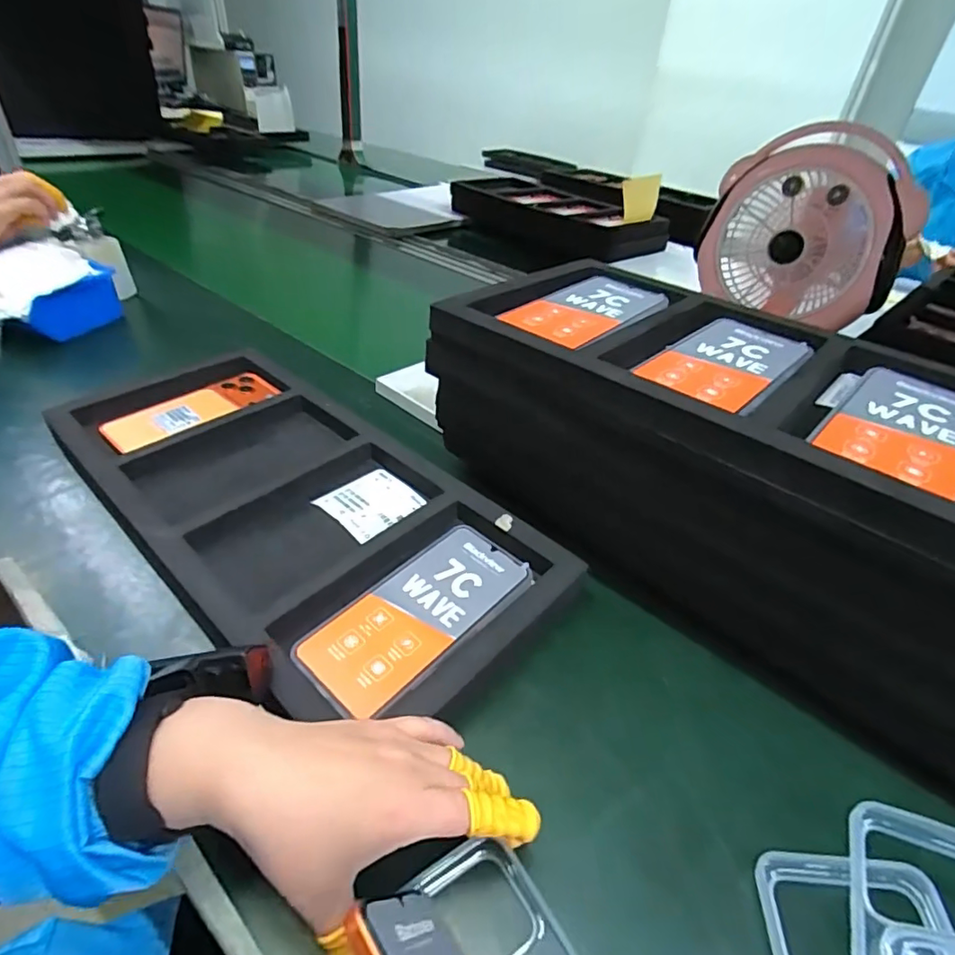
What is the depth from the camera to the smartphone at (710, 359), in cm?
39.5
